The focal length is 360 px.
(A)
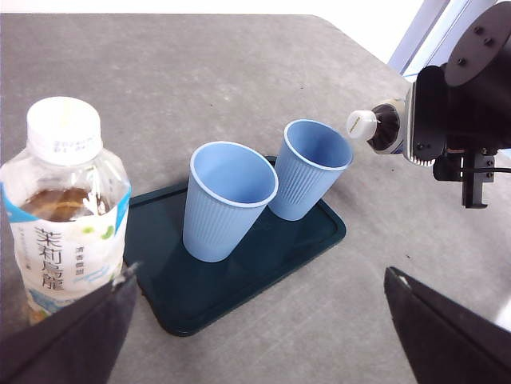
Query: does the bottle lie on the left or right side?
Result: Left.
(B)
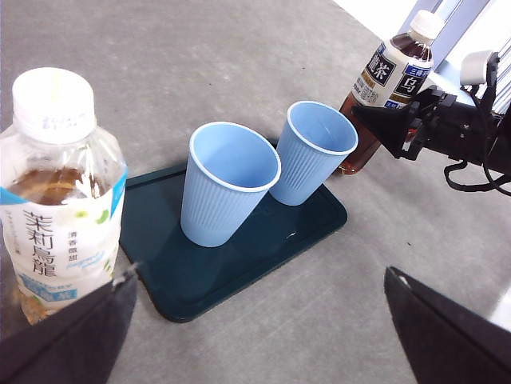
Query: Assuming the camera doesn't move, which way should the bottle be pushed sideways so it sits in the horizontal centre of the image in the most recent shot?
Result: Left.
